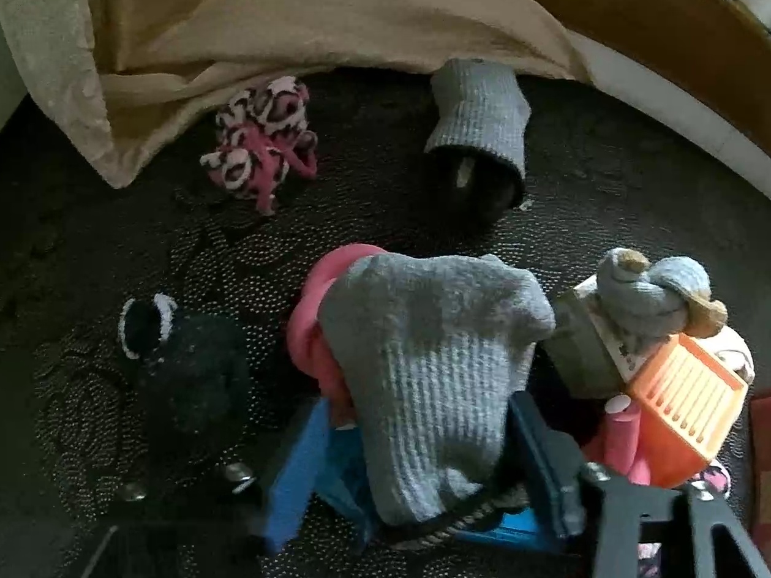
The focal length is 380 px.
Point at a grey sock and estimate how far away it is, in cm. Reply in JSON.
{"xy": [430, 343], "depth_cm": 10.0}
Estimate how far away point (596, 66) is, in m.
0.264
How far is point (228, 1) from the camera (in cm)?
14.8
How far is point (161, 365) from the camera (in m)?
0.105
